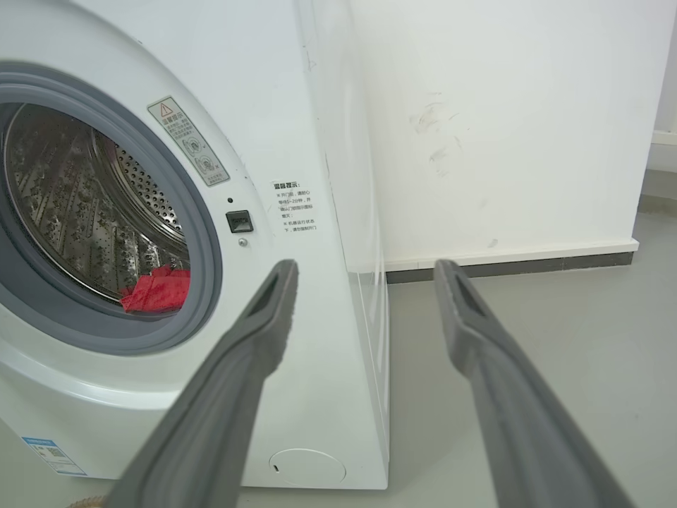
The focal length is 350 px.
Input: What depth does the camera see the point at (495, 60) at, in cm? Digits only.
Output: 71.5
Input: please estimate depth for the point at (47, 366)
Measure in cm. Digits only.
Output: 49.9
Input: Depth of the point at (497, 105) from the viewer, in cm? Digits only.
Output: 75.8
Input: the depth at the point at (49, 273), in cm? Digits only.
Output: 50.6
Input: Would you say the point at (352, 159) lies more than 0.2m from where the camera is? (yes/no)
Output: Yes
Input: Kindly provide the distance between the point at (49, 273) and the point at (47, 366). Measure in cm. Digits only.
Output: 13.0
